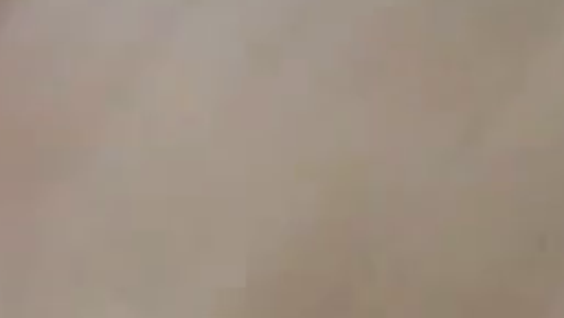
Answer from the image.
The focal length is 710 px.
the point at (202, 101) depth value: 227 mm.
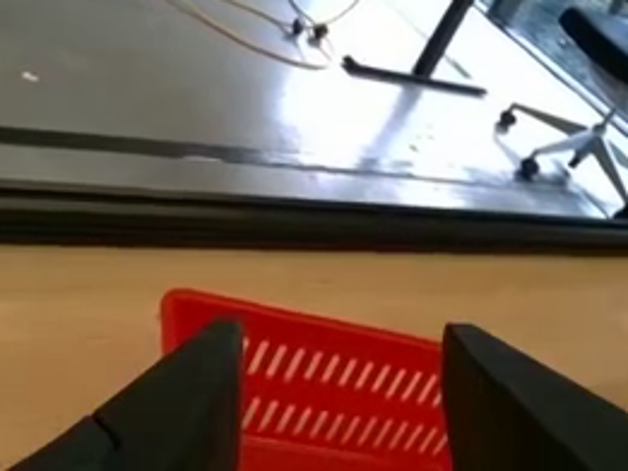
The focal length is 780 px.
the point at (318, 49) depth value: 3021 mm.
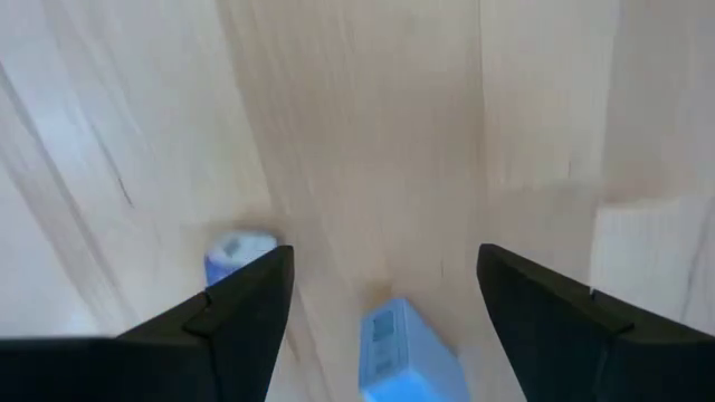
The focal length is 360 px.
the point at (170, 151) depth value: 157 mm.
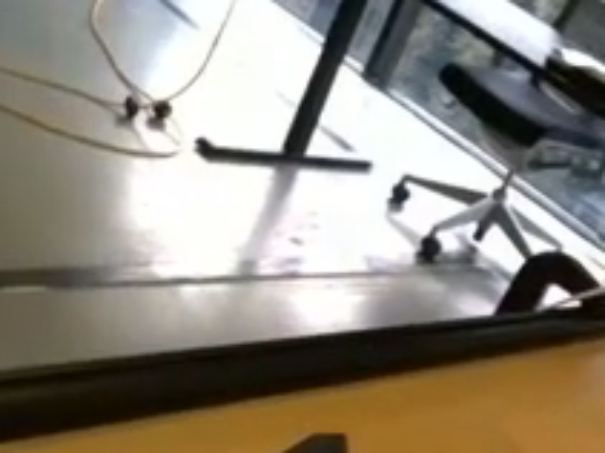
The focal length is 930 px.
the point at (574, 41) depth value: 3125 mm.
